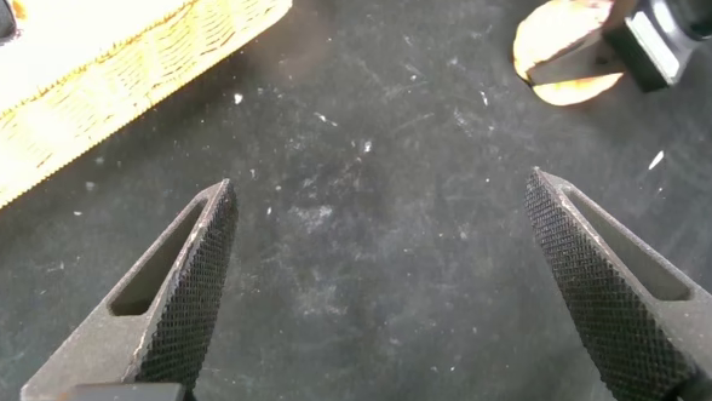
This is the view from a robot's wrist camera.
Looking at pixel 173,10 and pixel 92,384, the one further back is pixel 173,10.
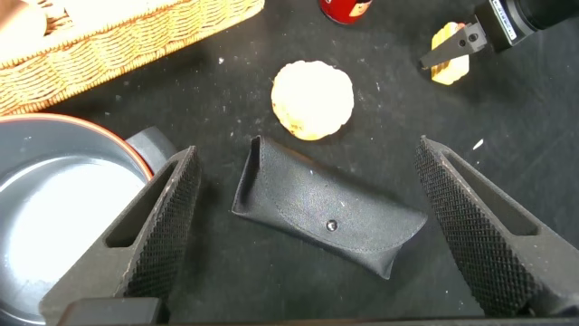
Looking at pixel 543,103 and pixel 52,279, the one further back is pixel 543,103.
